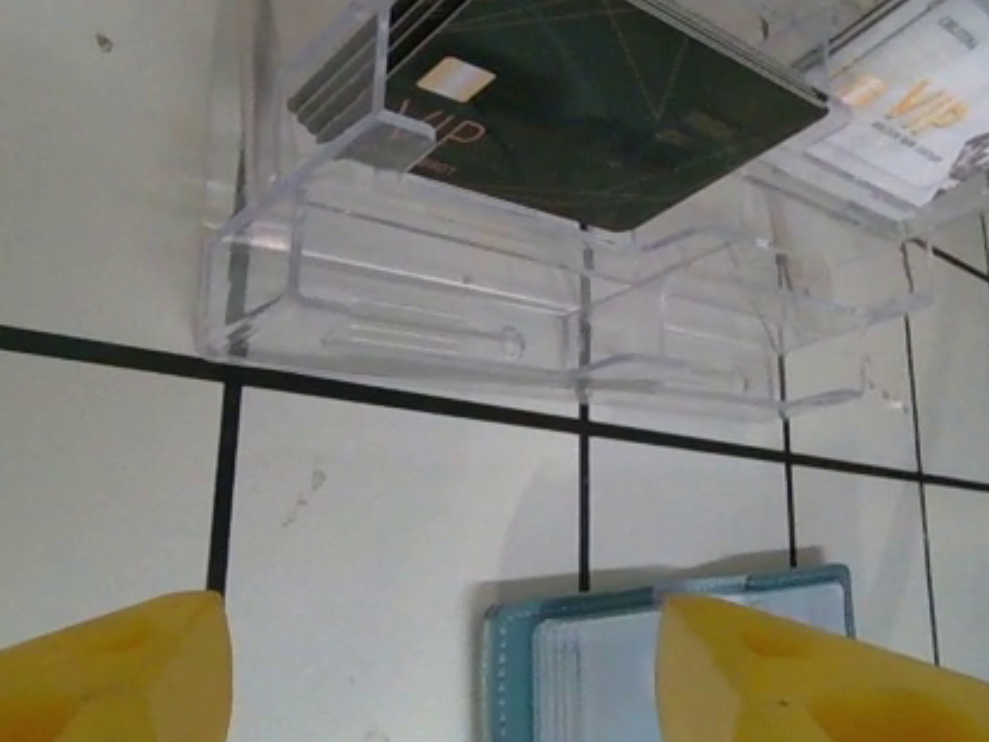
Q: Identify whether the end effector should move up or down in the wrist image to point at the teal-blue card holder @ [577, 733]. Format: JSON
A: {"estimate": "down"}
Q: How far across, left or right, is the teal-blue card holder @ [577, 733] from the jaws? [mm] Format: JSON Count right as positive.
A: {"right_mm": 31}
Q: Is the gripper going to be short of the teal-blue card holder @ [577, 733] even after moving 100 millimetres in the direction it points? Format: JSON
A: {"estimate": false}
